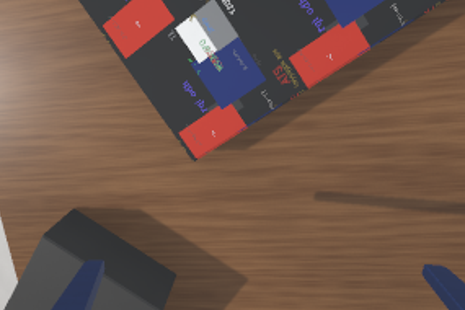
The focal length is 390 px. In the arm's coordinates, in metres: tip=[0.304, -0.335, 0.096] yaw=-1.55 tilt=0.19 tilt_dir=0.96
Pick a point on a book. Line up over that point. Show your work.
Book: at (297, 4)
Spot straight below the gripper: (262, 202)
Offset right in the image ≈ 0.009 m
Offset up in the image ≈ 0.082 m
Image right, in the arm's axes = (cos(yaw), sin(yaw)) = (cos(-1.55), sin(-1.55)) = (0.021, -1.000)
Image up, in the arm's axes = (-sin(yaw), cos(yaw)) = (1.000, 0.021)
Move = offset right × image right + offset up × image up = 0.009 × (0.021, -1.000) + 0.082 × (1.000, 0.021) = (0.082, -0.007) m
Goal = tip + move = (0.304, -0.335) + (0.082, -0.007) = (0.386, -0.342) m
Length of the move = √(0.082² + (-0.007)²) = 0.082 m
Already lined up (within 0.02 m)? 0.082 ≥ 0.02, so no
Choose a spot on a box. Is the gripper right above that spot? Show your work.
Box: at (115, 305)
Spot straight below the gripper: (262, 202)
Offset right in the image ≈ -0.061 m
Offset up in the image ≈ -0.042 m
Image right, in the arm's axes = (cos(yaw), sin(yaw)) = (cos(-1.55), sin(-1.55)) = (0.021, -1.000)
Image up, in the arm's axes = (-sin(yaw), cos(yaw)) = (1.000, 0.021)
Move = offset right × image right + offset up × image up = -0.061 × (0.021, -1.000) + (-0.042) × (1.000, 0.021) = (-0.043, 0.060) m
Goal = tip + move = (0.304, -0.335) + (-0.043, 0.060) = (0.261, -0.275) m
Length of the move = √((-0.043)² + 0.060²) = 0.074 m
Lined up (within 0.02 m)? 0.074 ≥ 0.02, so no
